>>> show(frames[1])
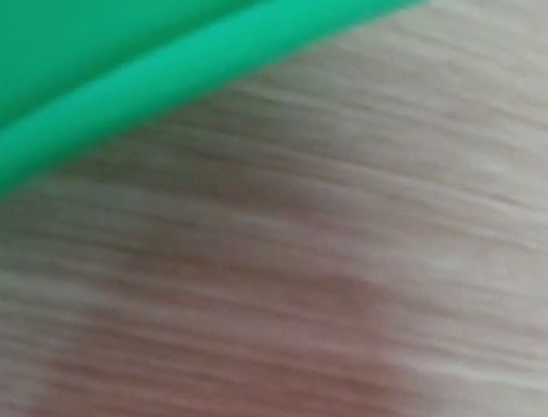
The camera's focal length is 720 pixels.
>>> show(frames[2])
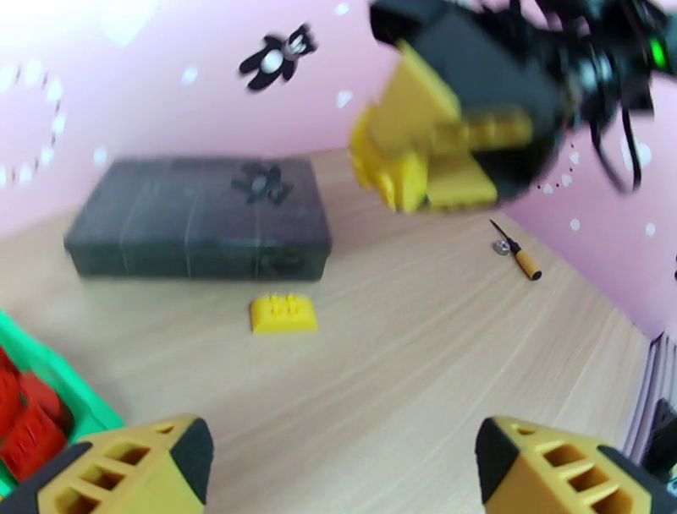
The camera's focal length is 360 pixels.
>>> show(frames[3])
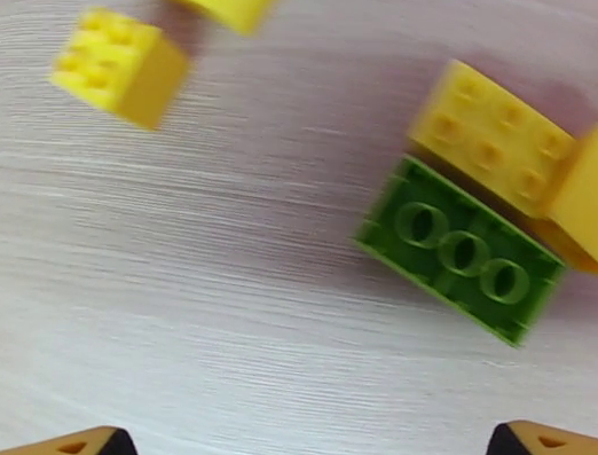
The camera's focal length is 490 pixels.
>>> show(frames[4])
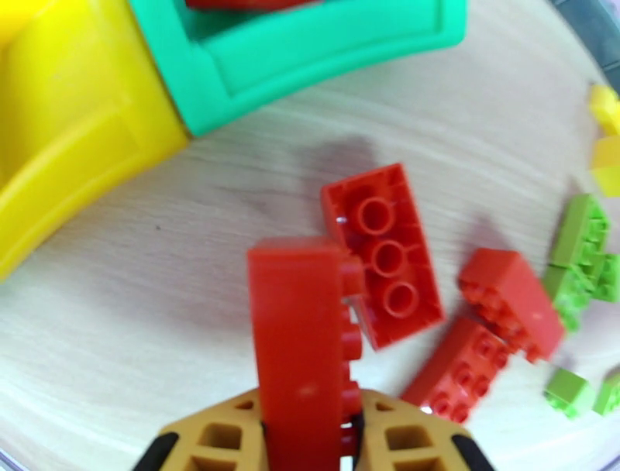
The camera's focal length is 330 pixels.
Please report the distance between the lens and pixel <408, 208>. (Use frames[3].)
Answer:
14.5 cm.
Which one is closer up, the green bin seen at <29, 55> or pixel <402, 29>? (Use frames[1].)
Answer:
The green bin seen at <29, 55>.
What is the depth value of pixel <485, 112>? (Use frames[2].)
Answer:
10.6 cm.
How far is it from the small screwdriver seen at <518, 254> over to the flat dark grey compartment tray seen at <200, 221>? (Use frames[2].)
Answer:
44.8 cm.
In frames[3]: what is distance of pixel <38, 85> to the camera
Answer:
19.2 cm.
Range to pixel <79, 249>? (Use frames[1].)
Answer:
8.9 cm.
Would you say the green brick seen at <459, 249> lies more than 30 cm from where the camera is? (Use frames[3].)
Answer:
Nope.
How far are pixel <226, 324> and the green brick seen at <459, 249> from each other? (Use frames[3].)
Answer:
8.8 cm.
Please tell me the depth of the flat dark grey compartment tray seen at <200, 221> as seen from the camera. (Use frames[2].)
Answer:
34.4 cm.
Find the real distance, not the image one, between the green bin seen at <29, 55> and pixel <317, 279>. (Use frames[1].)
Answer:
5.2 cm.
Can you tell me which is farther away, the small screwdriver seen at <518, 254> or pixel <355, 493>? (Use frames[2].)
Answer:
The small screwdriver seen at <518, 254>.
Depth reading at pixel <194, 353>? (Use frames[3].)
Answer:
17.7 cm.
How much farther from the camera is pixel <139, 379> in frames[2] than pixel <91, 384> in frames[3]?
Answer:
7.5 cm.
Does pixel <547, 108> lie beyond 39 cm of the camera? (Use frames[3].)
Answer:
Nope.
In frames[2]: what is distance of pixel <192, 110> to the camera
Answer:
46.5 cm.
